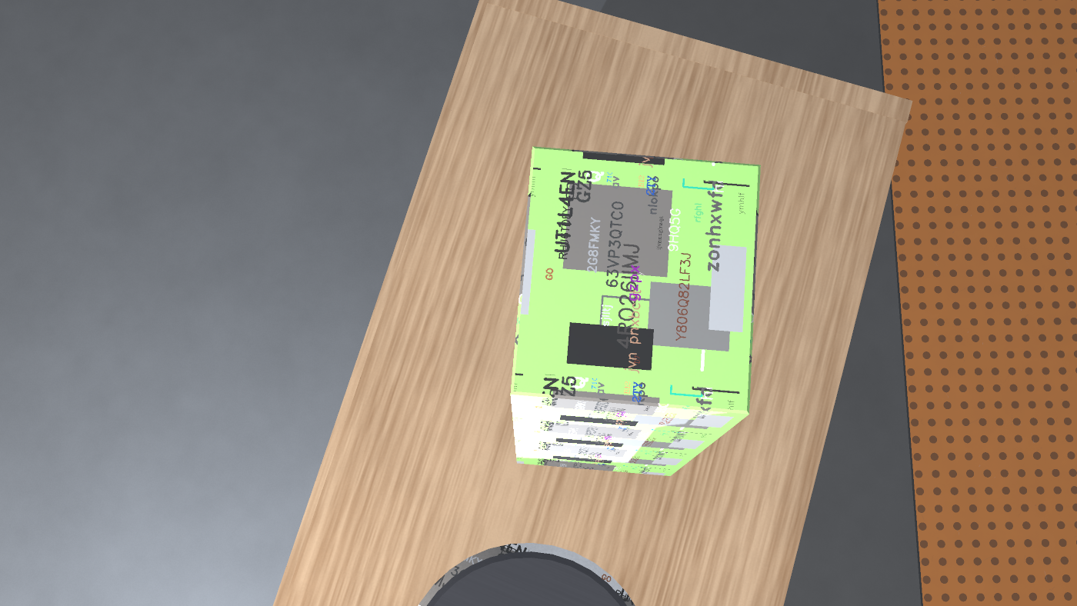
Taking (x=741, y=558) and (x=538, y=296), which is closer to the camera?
(x=538, y=296)

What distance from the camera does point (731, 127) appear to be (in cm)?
57.6

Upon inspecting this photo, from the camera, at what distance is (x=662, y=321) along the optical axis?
35.2 cm

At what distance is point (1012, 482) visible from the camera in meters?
1.78

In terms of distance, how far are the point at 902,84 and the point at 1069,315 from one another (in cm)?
41.9

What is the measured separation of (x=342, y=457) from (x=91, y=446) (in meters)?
0.39

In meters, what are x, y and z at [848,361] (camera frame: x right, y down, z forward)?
(0.217, 0.041, 0.883)

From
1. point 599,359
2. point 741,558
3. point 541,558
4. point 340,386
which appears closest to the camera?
point 599,359

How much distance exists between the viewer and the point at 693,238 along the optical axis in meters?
0.36

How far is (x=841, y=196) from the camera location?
22.41 inches

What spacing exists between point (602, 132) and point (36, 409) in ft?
1.65

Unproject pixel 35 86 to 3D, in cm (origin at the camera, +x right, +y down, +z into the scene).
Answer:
(-36.8, -15.8, 92.3)

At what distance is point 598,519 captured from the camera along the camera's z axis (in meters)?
0.54

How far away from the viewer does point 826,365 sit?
1.811 feet

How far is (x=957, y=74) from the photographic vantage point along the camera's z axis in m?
1.91

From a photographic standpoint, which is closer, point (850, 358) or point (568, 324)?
point (568, 324)

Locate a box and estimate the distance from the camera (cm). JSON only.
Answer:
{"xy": [633, 309], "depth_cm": 35.3}

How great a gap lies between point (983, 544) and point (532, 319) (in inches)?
61.94
